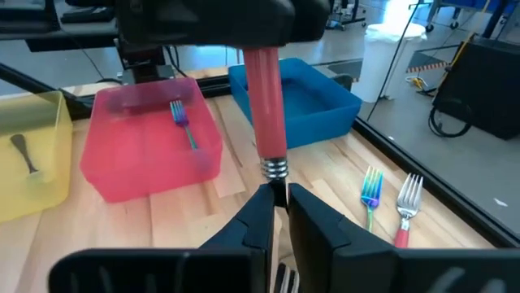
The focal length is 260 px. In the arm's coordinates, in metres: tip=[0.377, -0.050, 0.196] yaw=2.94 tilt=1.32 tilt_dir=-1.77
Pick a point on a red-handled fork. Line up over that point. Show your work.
Red-handled fork: at (266, 97)
Where the gripper would land: (283, 192)
Error right in the picture ~ -0.008 m
Error up in the picture ~ 0.012 m
Picture right, in the arm's axes = (cos(yaw), sin(yaw)) = (cos(2.94), sin(2.94)) = (-0.980, 0.200)
Picture up, in the arm's axes = (-sin(yaw), cos(yaw)) = (-0.200, -0.980)
Move = error right * picture right + error up * picture up = -0.008 * (-0.980, 0.200) + 0.012 * (-0.200, -0.980) = (0.005, -0.013) m
New position = tip + move = (0.377, -0.050) + (0.005, -0.013) = (0.382, -0.063) m
Distance to move = sqrt(0.005**2 + (-0.013)**2) = 0.014 m
Lined up before moving (within 0.02 m)? 0.014 < 0.02, so yes
